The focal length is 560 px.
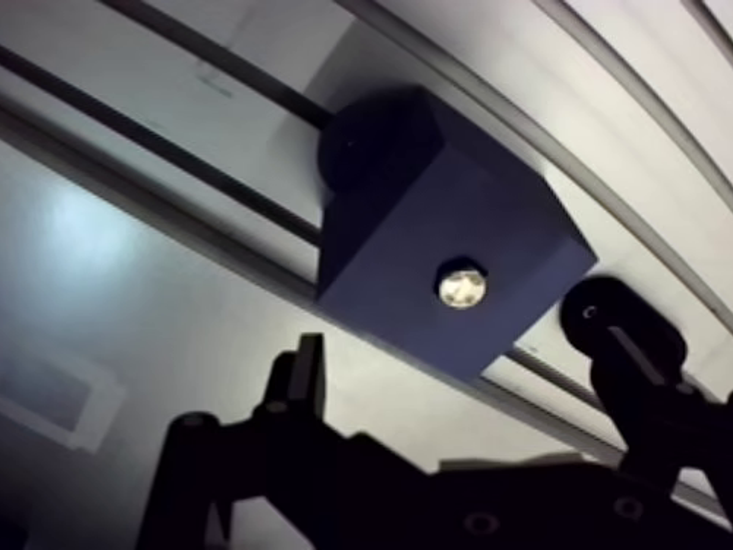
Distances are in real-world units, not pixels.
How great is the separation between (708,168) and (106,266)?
0.315 m

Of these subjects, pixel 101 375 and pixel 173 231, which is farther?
pixel 101 375

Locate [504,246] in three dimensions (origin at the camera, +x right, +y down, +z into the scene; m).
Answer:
(0.047, -0.010, 0.189)

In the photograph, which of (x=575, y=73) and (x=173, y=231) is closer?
(x=575, y=73)

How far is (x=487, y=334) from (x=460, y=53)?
11.5cm

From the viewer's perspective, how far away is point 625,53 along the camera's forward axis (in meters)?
0.215

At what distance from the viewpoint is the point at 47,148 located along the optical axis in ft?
0.750

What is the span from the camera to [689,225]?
0.869 ft

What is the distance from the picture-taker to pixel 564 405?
33.9 cm

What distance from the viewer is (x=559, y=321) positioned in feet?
0.969

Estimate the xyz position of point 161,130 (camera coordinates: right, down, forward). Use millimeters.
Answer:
(-90, -64, 231)

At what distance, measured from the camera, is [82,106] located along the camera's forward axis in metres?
0.226

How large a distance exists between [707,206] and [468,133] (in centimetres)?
15.4

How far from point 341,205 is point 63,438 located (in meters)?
0.260

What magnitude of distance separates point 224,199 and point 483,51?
13.3 cm

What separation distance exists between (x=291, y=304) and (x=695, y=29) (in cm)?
23.6

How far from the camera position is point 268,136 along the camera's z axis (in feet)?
0.773

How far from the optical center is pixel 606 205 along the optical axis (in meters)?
0.265

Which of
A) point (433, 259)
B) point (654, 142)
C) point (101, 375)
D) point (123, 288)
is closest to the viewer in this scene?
point (433, 259)

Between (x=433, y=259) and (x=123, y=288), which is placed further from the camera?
(x=123, y=288)

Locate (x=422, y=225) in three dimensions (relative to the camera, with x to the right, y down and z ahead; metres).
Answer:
(0.018, -0.016, 0.184)

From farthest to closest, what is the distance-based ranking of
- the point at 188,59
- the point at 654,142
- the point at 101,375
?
the point at 101,375 > the point at 654,142 > the point at 188,59

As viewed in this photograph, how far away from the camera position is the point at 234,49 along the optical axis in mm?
212
